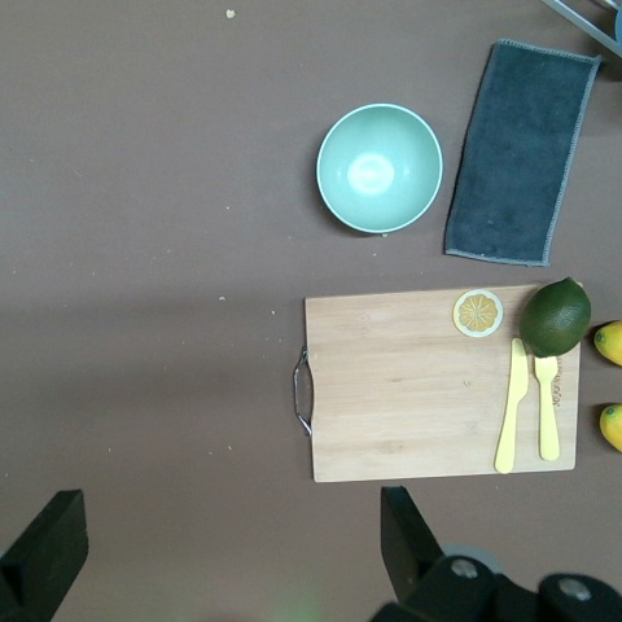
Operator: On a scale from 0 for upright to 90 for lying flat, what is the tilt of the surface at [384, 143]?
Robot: 66 deg.
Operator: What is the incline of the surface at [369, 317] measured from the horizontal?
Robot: 1 deg.
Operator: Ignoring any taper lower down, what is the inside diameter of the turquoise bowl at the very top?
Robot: 125 mm.
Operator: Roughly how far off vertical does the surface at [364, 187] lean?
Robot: 86 deg.
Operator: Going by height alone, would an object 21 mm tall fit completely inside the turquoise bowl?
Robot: Yes.
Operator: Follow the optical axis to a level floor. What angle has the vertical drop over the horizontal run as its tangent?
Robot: 80 deg.
